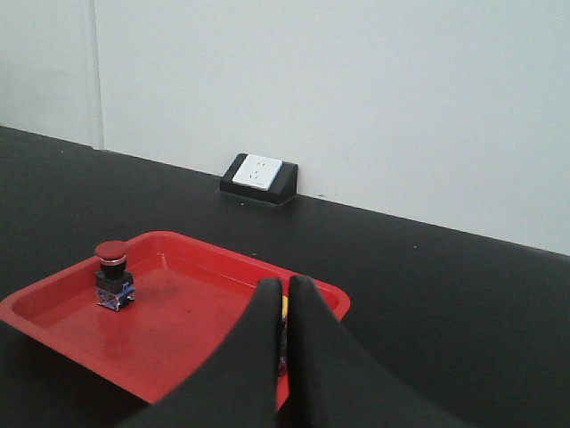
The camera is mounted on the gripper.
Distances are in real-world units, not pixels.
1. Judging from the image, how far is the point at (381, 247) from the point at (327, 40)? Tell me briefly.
It comes to 0.42 meters.
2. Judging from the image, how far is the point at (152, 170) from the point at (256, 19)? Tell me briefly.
It comes to 0.43 meters.
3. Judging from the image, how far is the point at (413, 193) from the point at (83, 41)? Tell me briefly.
It comes to 0.90 meters.
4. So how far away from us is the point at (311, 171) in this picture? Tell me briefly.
I'd estimate 0.97 meters.
